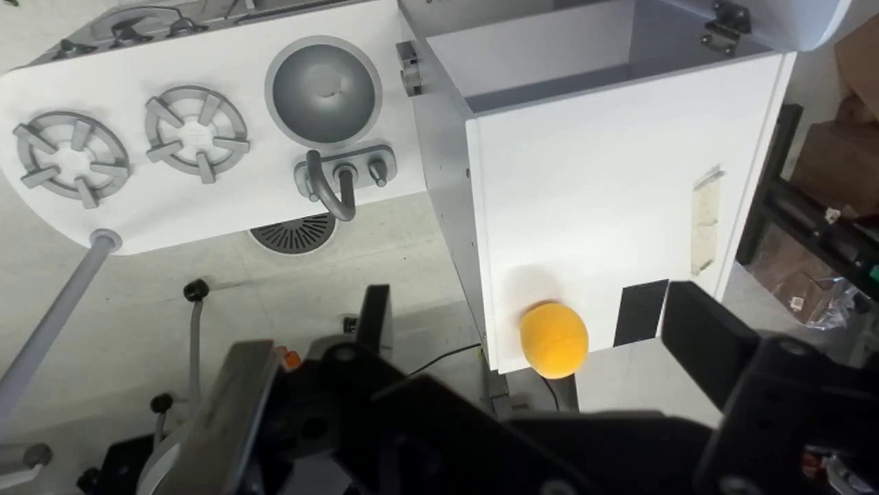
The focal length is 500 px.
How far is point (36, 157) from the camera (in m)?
0.694
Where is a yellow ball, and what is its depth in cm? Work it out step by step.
Location: (553, 341)
Edges: (553, 302), (553, 379)
Size in the image = 379 - 302 = 77 px
Physical size ≈ 7.2 cm
Distance from the camera = focal length × physical size / size in the image = 500 × 7.2 / 77 = 46.8 cm
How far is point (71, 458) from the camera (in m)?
1.748
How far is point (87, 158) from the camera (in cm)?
70.6
